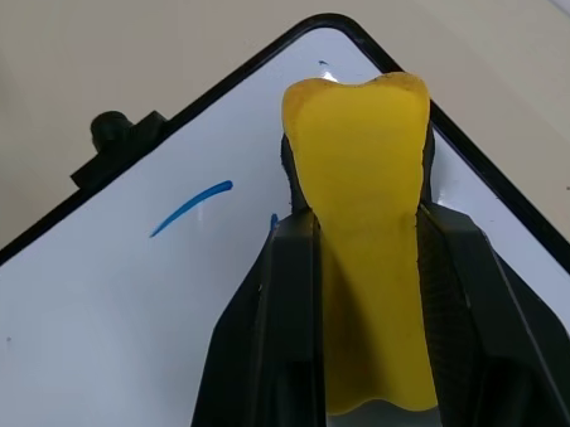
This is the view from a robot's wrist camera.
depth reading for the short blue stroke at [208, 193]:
136 mm.
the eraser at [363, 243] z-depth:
96 mm.
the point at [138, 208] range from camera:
140 mm.
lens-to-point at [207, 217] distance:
135 mm.
